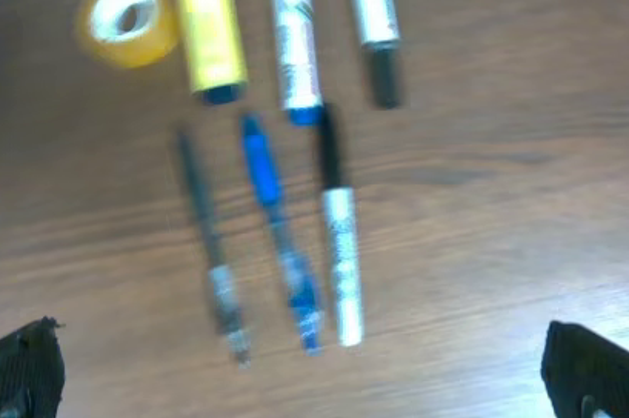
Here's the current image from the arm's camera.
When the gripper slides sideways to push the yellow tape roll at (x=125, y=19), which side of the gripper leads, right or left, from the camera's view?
left
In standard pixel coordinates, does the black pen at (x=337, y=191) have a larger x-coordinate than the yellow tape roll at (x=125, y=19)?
yes
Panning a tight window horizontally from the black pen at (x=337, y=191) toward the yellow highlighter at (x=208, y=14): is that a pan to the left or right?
left
